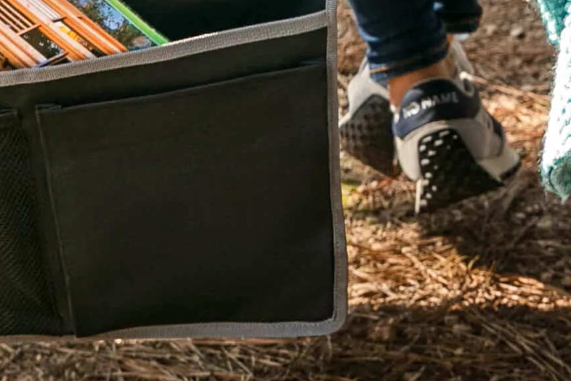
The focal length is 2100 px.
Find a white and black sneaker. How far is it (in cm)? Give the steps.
Pixel: (377, 117)
Endpoints: (346, 152), (453, 38)
Apparent size = √((453 − 346)² + (152 − 38)²) = 156 px
Real size ≈ 15.0 cm
Distance from the camera = focal length × real size / apparent size = 2100 × 15.0 / 156 = 201.9 cm
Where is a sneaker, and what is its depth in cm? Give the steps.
Pixel: (450, 143)
Endpoints: (421, 82), (475, 195)
Apparent size = √((475 − 421)² + (195 − 82)²) = 125 px
Real size ≈ 11.4 cm
Distance from the camera = focal length × real size / apparent size = 2100 × 11.4 / 125 = 191.5 cm
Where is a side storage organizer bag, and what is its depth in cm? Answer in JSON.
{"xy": [59, 168], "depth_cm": 150.6}
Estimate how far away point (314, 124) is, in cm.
151.5
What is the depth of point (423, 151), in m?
1.899
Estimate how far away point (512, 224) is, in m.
2.008
